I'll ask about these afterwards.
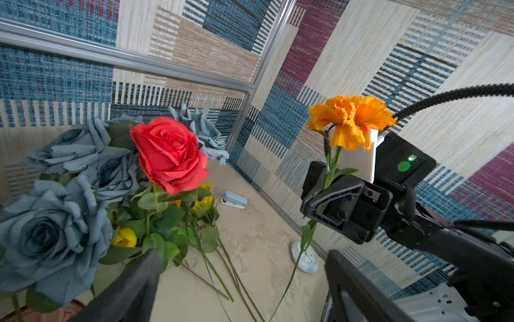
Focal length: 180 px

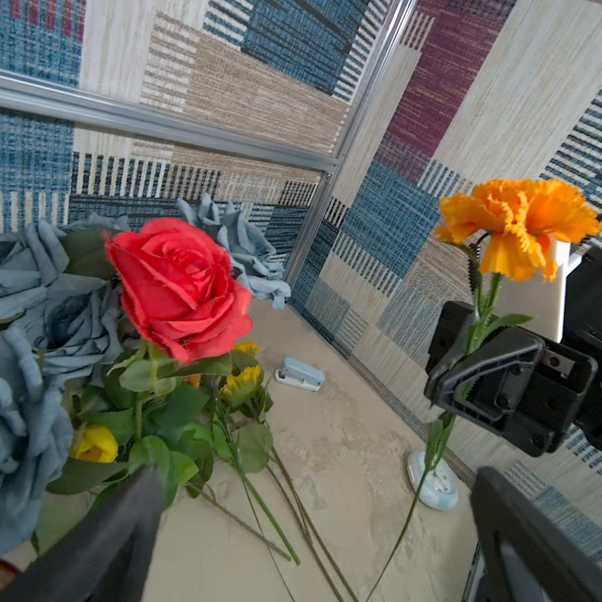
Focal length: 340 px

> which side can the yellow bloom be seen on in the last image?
Right.
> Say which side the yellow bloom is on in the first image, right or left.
Right.
